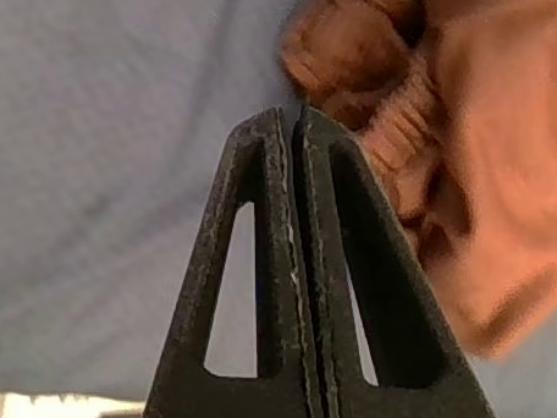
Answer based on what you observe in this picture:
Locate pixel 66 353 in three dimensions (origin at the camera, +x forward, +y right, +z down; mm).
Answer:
(364, -99, 66)

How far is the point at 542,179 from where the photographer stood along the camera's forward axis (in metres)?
0.362

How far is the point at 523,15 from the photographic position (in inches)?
12.70

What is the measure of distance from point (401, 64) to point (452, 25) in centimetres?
3.8

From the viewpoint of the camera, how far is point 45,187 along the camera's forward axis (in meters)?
0.313

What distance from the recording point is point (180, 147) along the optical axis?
1.139 ft

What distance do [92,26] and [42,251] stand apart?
9.4 centimetres

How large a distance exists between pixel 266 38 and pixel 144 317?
0.465 ft

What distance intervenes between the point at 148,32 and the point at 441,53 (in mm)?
122

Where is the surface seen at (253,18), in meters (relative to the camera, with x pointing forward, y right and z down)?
(0.356, -0.013, -0.086)

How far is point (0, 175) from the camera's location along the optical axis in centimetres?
30.0

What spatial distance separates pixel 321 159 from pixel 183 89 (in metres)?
0.239

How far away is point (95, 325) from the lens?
0.361 metres

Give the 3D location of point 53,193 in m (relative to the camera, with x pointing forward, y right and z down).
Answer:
(0.316, -0.092, -0.006)

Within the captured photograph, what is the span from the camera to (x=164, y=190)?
347mm

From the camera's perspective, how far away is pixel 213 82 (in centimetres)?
35.0

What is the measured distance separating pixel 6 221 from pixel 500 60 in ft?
0.688

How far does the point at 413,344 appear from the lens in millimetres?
94
